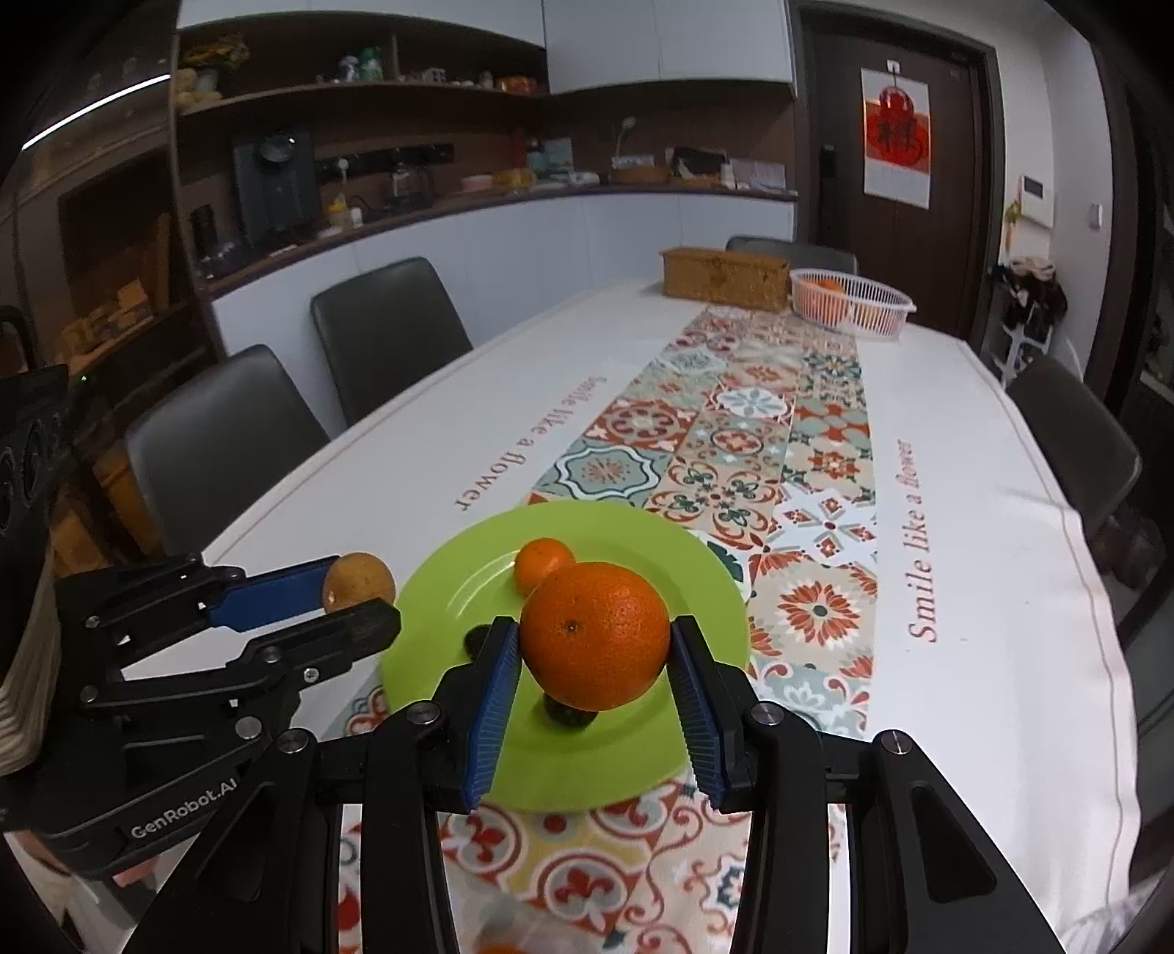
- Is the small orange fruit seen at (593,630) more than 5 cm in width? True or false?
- False.
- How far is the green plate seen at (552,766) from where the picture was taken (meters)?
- 0.193 m.
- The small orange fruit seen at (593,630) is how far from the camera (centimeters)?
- 10.2 cm.
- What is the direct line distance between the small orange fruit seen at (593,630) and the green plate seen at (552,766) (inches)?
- 5.3 in.
